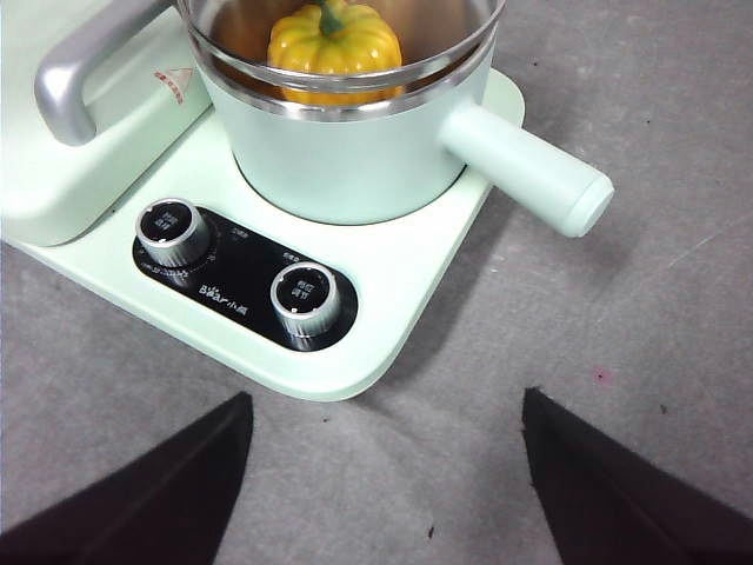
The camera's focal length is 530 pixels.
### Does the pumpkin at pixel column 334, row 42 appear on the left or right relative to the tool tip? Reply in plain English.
The lateral correction needed for the pumpkin at pixel column 334, row 42 is to the left.

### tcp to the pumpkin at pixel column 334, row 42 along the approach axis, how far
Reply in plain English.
Measured along the approach axis, the fingertips are short of the pumpkin at pixel column 334, row 42 by 22.7 centimetres.

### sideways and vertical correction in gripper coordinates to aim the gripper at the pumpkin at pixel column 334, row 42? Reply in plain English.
Aligning the claw with the pumpkin at pixel column 334, row 42 in gripper coordinates takes 3.0 centimetres to the left and 8.9 centimetres up.

